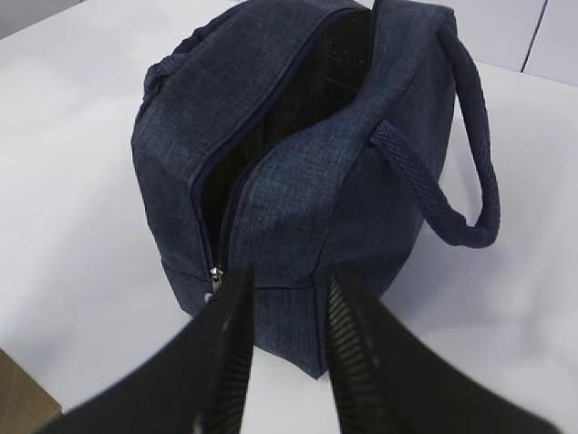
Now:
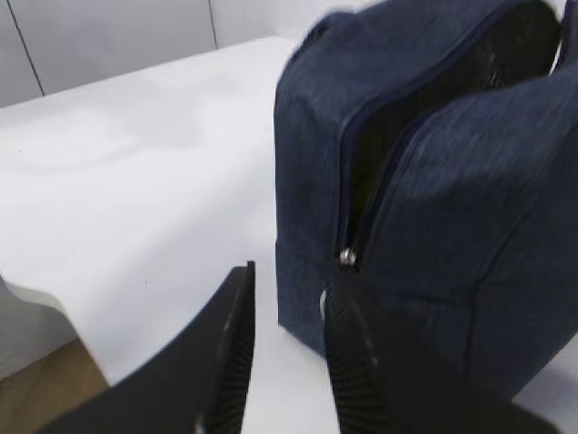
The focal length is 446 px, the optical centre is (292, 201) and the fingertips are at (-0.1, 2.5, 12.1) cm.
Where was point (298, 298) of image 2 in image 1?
[189, 298]
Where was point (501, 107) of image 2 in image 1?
[303, 157]
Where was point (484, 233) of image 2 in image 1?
[304, 249]
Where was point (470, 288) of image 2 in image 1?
[308, 277]
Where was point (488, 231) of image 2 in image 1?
[306, 247]
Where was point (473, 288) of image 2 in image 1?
[310, 277]
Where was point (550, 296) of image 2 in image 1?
[367, 267]
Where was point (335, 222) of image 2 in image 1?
[201, 251]
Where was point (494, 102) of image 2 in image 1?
[298, 153]
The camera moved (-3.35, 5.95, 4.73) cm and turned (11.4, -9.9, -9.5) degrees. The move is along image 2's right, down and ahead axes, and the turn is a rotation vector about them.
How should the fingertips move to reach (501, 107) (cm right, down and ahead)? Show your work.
Same point in image 1: (303, 157)
Lens distortion: small
With the camera's turn undone = (303, 157) rotated by (-11.4, 9.9, 9.5) degrees = (381, 255)
Disparity in y = 255 - 107 = 148 px
Pixels from centre = 255 - 201 = 54 px
Depth = (focal length * move down - pixels from centre * move ahead) / disparity = (446 * 5.95 - 54 * 4.73) / 148 = (2653.7 - 255.42) / 148 = 2398.28 / 148 = 16.2 cm
Right of the camera = (x - centre x) * depth / focal length = (501 - 292) * 16.2 / 446 = 7.6 cm
Down from the camera = (y - centre y) * depth / focal length = (107 - 201) * 16.2 / 446 = -3.4 cm
Offset = (right, down, depth) - fingertips = (7.6, -3.4, 16.2) - (-0.1, 2.5, 12.1) = (7.7, -5.9, 4.1) cm
Is that point where the fingertips would close? no
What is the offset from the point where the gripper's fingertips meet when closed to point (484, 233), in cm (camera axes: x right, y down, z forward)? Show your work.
Same point in image 1: (304, 249)
Lens distortion: small
With the camera's turn undone = (304, 249) rotated by (-11.4, 9.9, 9.5) degrees = (368, 352)
Disparity in y = 352 - 233 = 119 px
Pixels from centre = 352 - 201 = 151 px
Depth = (focal length * move down - pixels from centre * move ahead) / disparity = (446 * 5.95 - 151 * 4.73) / 119 = (2653.7 - 714.23) / 119 = 1939.47 / 119 = 16.3 cm
Right of the camera = (x - centre x) * depth / focal length = (484 - 292) * 16.3 / 446 = 7.0 cm
Down from the camera = (y - centre y) * depth / focal length = (233 - 201) * 16.3 / 446 = 1.2 cm
Offset = (right, down, depth) - fingertips = (7.0, 1.2, 16.3) - (-0.1, 2.5, 12.1) = (7.1, -1.3, 4.2) cm
Is that point where the fingertips would close? no
